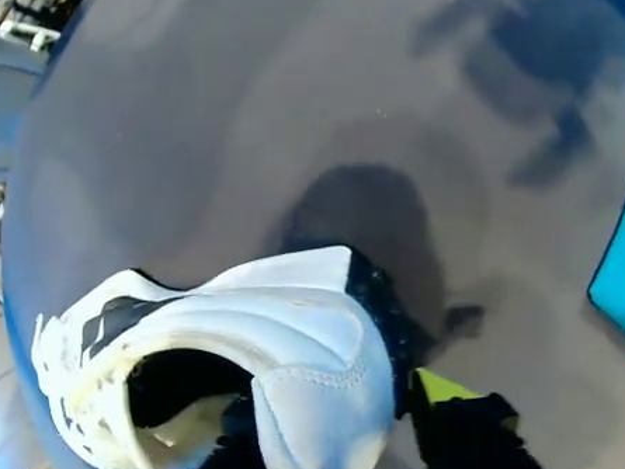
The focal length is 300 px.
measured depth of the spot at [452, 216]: 142 mm
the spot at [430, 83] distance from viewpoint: 139 mm
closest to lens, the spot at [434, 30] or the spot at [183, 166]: the spot at [434, 30]
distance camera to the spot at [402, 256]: 150 mm
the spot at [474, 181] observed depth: 139 mm
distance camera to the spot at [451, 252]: 144 mm
